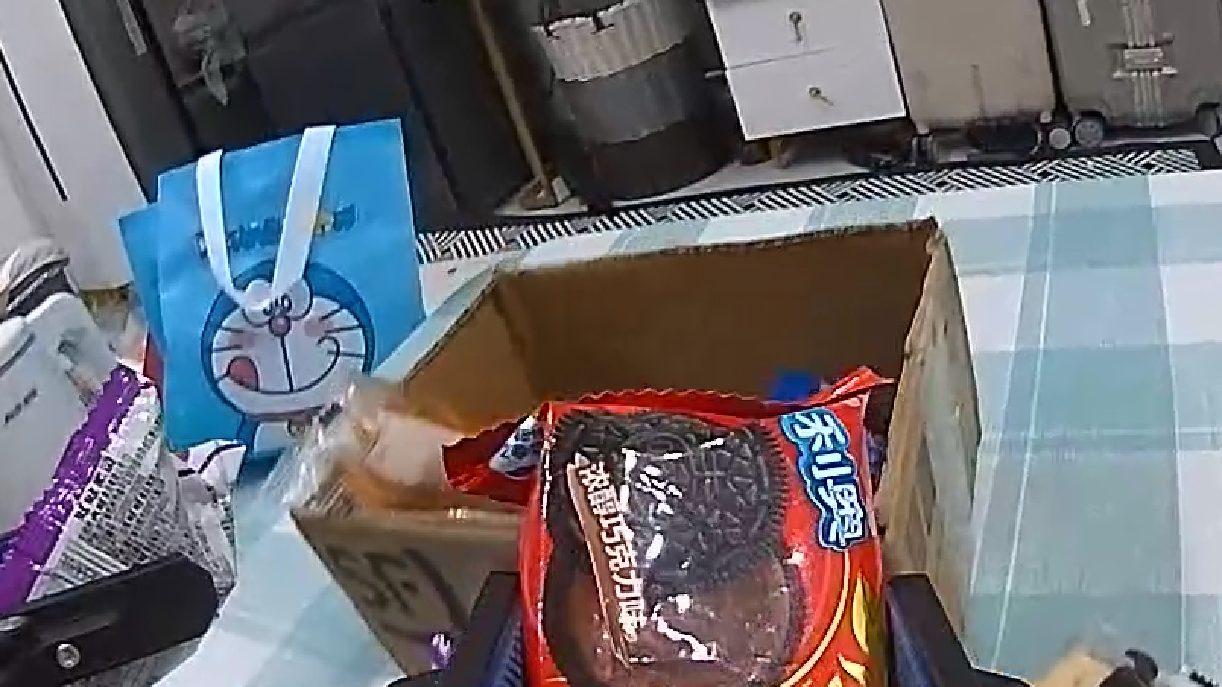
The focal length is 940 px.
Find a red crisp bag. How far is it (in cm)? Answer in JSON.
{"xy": [701, 557], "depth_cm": 10.1}
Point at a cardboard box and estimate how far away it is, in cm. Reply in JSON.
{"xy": [870, 297], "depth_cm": 33.9}
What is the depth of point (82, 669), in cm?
16.2
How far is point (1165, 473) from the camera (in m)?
0.325
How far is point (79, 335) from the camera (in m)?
0.666
